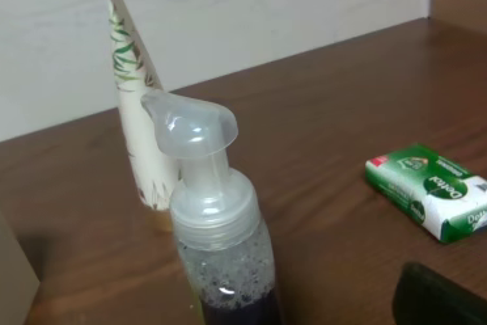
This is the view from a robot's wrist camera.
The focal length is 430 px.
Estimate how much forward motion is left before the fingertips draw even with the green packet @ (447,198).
approximately 7.3 in
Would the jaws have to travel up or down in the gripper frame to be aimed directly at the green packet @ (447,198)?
down
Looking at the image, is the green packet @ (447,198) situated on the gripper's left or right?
right
